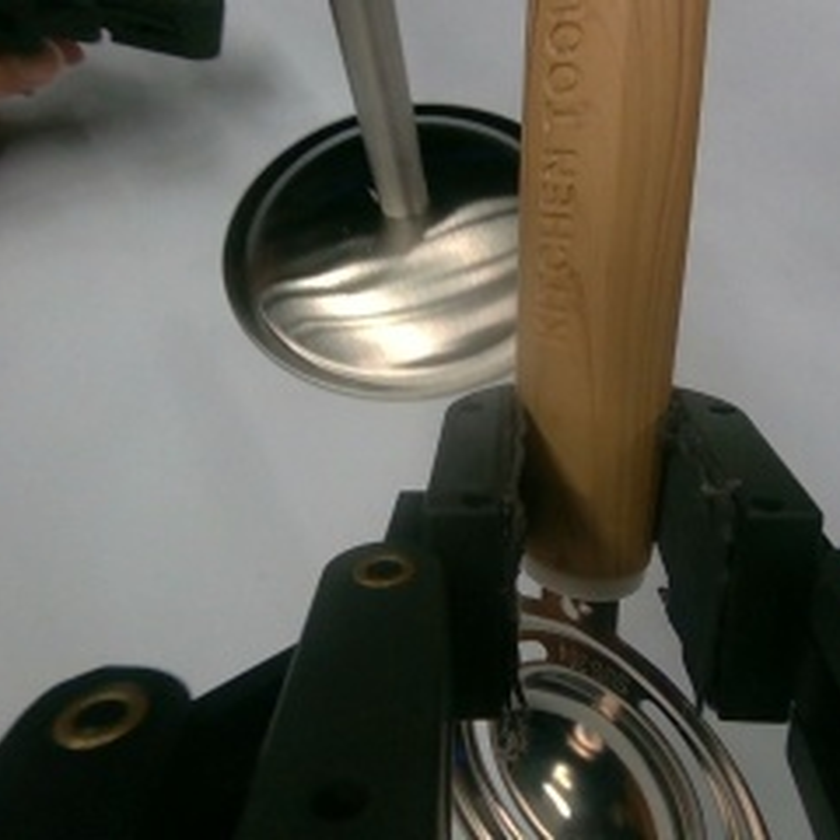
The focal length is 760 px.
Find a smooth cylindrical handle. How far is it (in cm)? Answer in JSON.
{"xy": [614, 50], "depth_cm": 8.3}
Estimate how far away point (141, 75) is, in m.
0.352
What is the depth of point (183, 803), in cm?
5.8
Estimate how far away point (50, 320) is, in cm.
28.8
